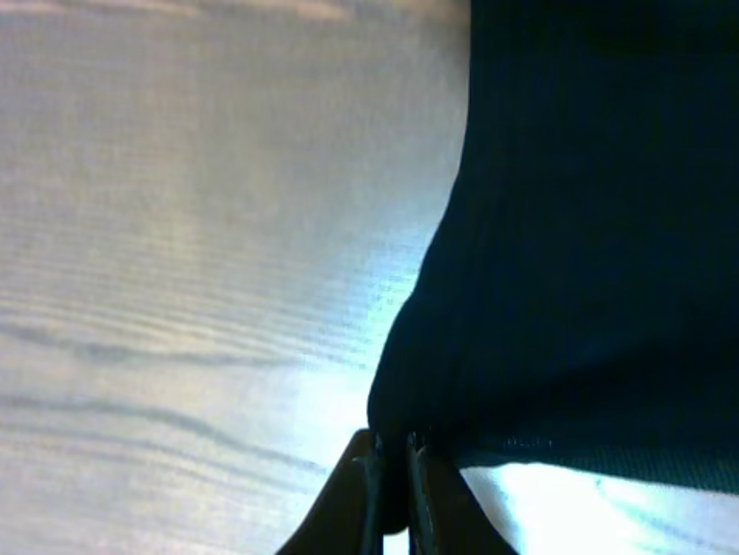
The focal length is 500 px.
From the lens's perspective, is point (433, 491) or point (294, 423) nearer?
point (433, 491)

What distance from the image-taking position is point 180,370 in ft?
1.031

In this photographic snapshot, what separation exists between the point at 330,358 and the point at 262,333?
42mm

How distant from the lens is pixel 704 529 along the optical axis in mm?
256

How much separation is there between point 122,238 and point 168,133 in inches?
2.75

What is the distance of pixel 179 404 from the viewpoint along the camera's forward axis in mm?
321

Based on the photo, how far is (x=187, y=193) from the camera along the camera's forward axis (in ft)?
0.923

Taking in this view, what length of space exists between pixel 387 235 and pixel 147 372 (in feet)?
0.592

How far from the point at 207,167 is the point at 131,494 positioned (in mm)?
236

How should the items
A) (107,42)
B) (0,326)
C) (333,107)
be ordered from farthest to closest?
(0,326) > (107,42) > (333,107)

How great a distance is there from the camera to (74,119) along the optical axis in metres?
0.287

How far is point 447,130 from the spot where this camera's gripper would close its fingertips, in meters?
0.180

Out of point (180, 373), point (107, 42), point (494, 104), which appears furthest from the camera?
point (180, 373)

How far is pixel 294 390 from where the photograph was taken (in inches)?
11.72

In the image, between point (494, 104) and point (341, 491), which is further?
point (494, 104)

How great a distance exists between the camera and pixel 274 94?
25.5 cm

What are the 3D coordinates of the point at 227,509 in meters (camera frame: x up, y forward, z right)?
(-0.154, 0.335, -0.094)

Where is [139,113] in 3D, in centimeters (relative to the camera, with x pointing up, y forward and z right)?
(8.9, 27.6, -12.4)

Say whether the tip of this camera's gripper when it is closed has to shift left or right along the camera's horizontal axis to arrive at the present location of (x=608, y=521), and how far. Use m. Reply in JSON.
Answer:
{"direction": "right", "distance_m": 0.129}

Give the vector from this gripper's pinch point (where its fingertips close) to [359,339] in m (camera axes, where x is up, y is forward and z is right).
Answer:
(-0.001, 0.183, -0.010)

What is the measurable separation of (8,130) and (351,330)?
0.231 m

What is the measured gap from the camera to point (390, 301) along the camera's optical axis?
0.268m

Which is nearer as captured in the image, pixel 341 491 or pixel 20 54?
pixel 341 491

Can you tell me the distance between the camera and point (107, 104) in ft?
0.917

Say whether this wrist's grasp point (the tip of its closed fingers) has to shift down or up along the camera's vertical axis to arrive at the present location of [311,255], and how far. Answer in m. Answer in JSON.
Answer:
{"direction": "up", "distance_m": 0.046}

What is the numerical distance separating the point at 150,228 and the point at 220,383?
10.0 centimetres

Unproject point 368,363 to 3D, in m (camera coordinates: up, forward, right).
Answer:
(-0.048, 0.280, 0.000)
